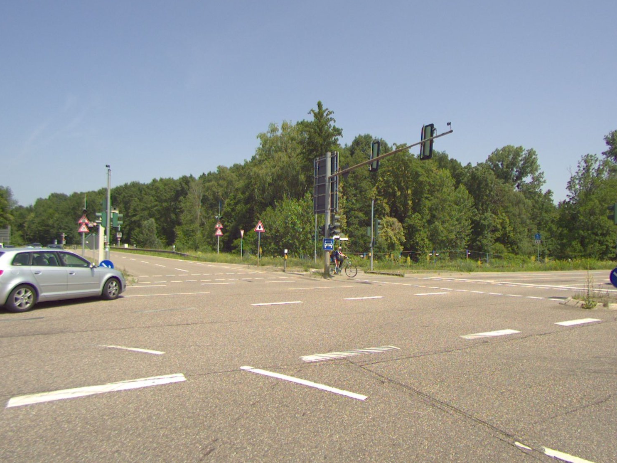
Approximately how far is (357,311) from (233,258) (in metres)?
29.5

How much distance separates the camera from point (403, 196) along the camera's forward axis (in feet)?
222

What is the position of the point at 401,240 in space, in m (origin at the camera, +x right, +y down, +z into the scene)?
(14.58, 1.40, 64.28)

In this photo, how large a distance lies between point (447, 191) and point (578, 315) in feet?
200

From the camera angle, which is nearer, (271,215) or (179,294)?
(179,294)

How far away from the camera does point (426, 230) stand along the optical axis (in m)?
66.2

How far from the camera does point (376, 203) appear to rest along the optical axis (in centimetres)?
7932

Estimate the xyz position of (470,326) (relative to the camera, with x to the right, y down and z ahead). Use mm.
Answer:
(2967, 1673, 7512)

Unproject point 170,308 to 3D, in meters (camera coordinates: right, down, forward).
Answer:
(-3.17, 1.71, 9.34)

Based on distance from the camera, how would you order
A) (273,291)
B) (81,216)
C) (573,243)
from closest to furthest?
(273,291), (81,216), (573,243)

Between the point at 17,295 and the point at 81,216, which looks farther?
the point at 81,216

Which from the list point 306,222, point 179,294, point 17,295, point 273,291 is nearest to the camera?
point 17,295

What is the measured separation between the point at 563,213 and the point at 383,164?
94.1ft

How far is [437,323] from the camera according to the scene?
7.74 meters

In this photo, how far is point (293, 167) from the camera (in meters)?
66.8

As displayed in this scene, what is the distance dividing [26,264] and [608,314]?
13.4 meters

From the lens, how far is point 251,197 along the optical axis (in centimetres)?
7645

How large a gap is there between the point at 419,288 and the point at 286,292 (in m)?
5.18

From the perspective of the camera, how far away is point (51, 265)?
9.73 metres

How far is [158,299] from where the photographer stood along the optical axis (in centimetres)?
1095

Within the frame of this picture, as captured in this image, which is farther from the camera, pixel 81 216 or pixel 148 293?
pixel 81 216

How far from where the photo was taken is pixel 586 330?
7472 millimetres

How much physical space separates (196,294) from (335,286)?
18.6 ft
